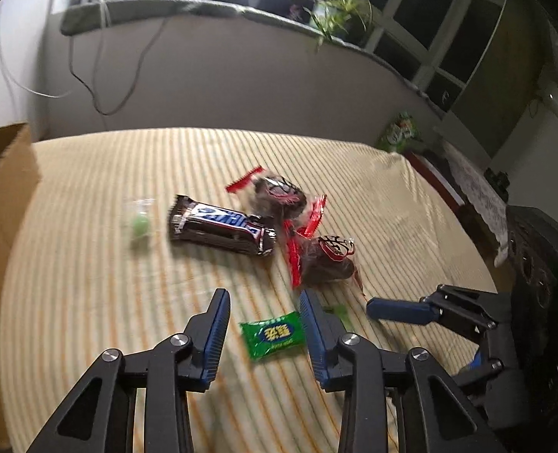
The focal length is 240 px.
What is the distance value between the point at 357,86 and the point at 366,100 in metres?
0.08

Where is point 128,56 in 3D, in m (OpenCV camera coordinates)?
(-0.329, -0.392, 0.345)

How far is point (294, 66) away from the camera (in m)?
0.54

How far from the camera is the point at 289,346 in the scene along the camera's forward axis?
134 mm

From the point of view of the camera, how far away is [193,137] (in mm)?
254

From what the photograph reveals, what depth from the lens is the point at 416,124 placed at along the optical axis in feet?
2.67

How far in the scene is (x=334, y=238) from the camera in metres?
0.17

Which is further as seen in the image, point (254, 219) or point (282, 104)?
point (282, 104)

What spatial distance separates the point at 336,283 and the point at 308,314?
0.10 metres

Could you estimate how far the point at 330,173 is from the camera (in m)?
0.30

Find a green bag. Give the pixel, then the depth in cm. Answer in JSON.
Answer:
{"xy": [401, 131], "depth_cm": 80.8}

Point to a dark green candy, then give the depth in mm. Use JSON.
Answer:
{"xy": [272, 335], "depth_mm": 135}

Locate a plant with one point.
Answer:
(337,6)

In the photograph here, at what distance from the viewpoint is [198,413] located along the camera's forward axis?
0.09m

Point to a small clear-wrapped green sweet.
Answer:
(140, 227)

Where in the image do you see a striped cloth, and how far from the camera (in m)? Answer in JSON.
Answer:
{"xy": [90, 293], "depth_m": 0.111}

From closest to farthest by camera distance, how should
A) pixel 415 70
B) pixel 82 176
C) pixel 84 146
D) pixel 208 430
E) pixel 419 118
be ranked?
1. pixel 208 430
2. pixel 82 176
3. pixel 84 146
4. pixel 419 118
5. pixel 415 70

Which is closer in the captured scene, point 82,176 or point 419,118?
point 82,176

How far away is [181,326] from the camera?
12.5 centimetres

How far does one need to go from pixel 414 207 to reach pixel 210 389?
36.9 centimetres

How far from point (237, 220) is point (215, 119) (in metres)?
0.53

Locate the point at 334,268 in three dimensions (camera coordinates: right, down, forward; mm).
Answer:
(40, 30, 167)
